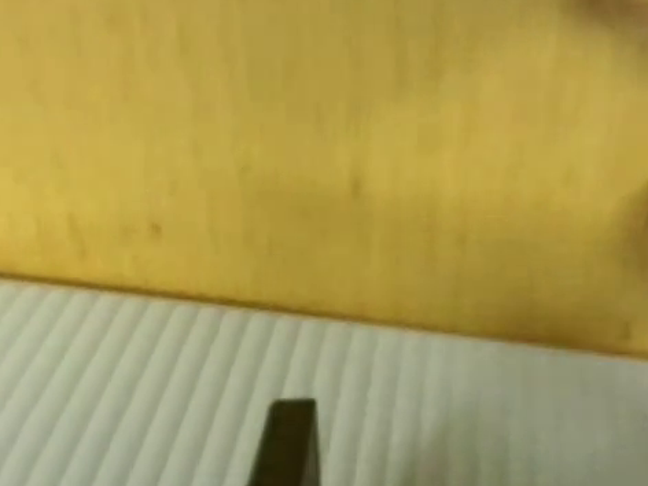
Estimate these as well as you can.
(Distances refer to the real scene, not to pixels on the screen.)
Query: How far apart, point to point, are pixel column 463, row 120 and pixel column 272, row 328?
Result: 0.071 meters
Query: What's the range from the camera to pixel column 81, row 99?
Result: 0.222 meters
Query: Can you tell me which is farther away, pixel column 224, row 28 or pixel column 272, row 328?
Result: Pixel column 272, row 328
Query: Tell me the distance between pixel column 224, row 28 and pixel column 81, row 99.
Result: 0.037 meters
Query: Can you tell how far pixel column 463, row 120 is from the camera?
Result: 0.208 meters
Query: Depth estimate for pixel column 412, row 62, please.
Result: 0.203 meters
